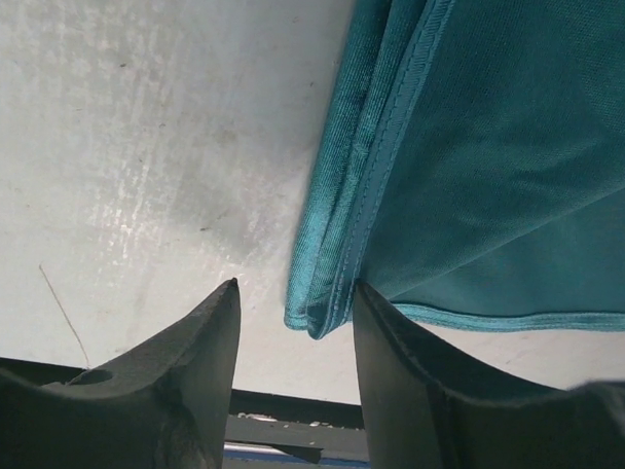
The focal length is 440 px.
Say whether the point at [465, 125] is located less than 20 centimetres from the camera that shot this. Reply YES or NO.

YES

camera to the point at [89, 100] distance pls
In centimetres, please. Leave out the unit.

10.7

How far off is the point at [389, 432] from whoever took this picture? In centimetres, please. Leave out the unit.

9.0

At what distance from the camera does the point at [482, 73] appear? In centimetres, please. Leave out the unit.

10.8

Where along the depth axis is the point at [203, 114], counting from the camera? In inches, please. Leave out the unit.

4.5

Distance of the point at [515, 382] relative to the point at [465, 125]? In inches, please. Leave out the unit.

2.8

